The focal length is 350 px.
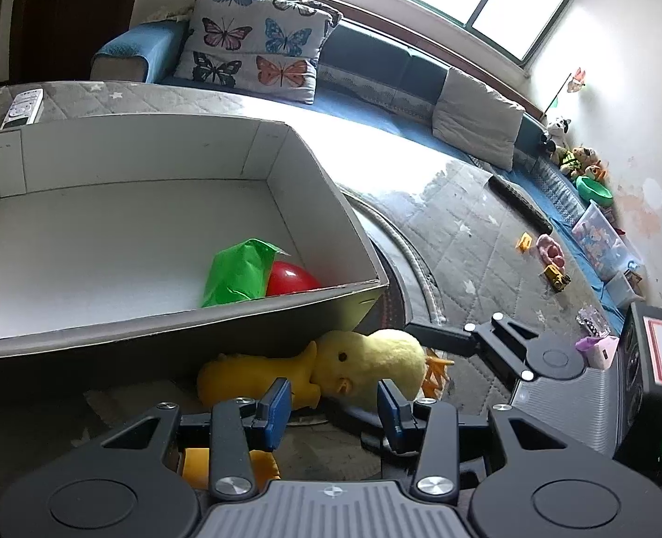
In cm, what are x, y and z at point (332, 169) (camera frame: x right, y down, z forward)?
(0.1, -12.1, 40.7)

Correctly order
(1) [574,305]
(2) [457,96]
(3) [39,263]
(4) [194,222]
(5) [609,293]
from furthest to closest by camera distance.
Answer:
(2) [457,96] > (5) [609,293] > (1) [574,305] > (4) [194,222] > (3) [39,263]

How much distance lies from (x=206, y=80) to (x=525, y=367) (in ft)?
4.762

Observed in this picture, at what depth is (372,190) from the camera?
1.342ft

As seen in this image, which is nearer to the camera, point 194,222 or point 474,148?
point 194,222

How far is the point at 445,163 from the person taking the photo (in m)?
0.579

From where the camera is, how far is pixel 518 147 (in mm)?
1967

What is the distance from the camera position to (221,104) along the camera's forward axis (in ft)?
1.414

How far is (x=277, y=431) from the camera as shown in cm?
10.2

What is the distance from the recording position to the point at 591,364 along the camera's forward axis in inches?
14.21

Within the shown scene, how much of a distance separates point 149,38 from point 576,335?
143.6 centimetres

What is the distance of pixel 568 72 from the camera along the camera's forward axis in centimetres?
185.6

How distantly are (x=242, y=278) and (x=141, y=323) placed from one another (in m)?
0.081

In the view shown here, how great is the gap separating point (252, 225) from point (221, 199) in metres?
0.040

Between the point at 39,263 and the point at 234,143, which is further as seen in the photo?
the point at 234,143

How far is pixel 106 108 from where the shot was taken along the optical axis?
0.339 meters

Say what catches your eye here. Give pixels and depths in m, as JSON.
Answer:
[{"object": "yellow rubber duck", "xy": [257, 375], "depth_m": 0.176}]

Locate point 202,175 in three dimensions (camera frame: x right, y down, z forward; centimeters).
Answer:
(-11.8, -8.8, 29.8)
